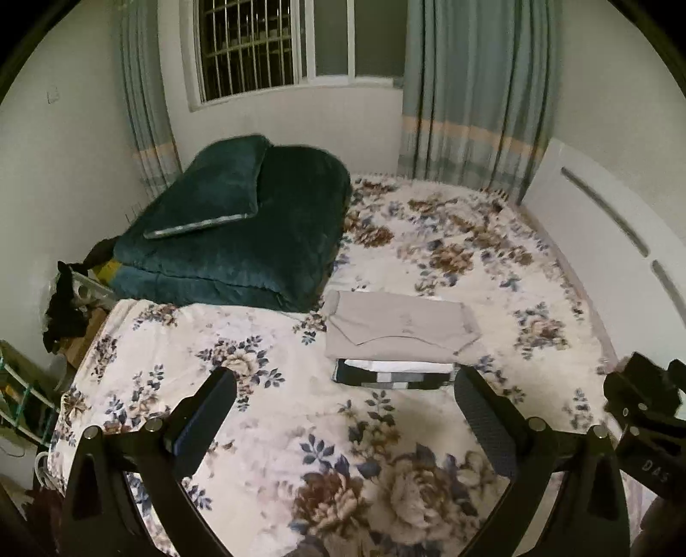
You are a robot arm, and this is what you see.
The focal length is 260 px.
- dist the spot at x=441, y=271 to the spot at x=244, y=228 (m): 0.590
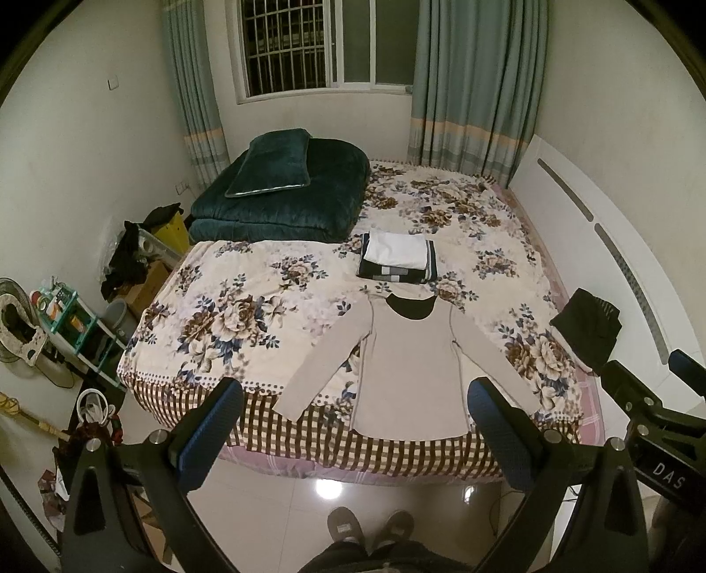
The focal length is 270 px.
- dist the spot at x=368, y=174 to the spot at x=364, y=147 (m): 0.538
